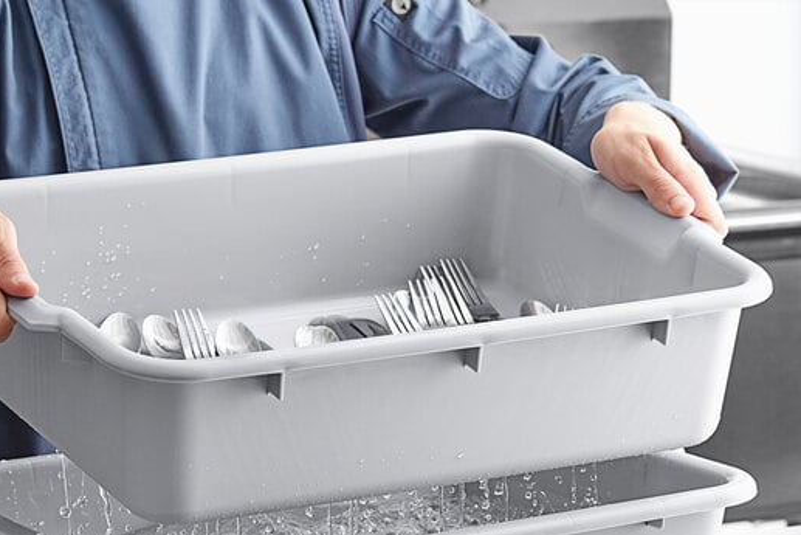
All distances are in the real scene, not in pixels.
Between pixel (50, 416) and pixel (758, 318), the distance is 4 feet.
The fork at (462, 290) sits 8 feet from the camera.
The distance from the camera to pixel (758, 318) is 11 feet.
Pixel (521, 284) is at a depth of 8 feet.
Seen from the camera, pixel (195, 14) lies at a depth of 9 feet.
